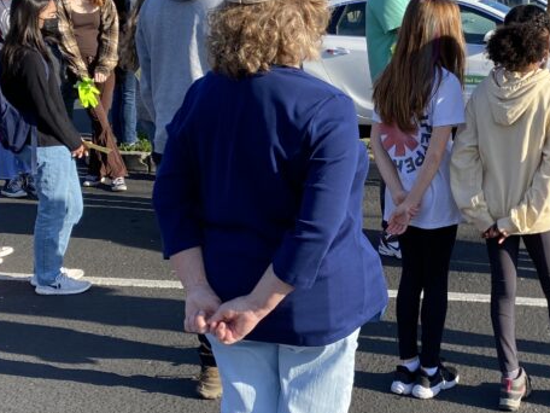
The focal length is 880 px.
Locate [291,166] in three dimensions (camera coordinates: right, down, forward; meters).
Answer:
(0.04, -0.10, 2.12)

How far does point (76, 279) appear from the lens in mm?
5382

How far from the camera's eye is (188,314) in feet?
7.56

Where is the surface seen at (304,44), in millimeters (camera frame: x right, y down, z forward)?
(74, -397, 2154)

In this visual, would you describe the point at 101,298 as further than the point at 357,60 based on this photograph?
No

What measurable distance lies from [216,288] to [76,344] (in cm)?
249

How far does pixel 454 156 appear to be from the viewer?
357 cm

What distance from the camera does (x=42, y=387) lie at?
4.13m

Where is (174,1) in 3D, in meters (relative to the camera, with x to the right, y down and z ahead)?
(-0.43, -0.89, 3.92)

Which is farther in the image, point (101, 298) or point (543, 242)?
point (101, 298)

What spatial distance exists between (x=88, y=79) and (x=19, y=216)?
120 centimetres

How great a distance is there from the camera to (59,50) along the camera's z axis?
6.95 m

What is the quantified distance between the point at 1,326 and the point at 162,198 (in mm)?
2852

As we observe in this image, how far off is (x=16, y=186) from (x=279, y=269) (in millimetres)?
5970

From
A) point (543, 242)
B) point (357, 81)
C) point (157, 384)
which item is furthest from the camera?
point (357, 81)

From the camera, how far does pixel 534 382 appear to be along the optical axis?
3.84 metres

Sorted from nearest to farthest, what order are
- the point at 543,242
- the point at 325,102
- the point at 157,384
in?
the point at 325,102 → the point at 543,242 → the point at 157,384

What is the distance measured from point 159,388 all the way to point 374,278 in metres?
1.92

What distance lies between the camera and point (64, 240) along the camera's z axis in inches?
205

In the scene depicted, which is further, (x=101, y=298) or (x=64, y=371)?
(x=101, y=298)

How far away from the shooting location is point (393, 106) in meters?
3.60

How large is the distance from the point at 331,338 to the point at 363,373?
188 centimetres

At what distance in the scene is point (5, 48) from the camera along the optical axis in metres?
4.82
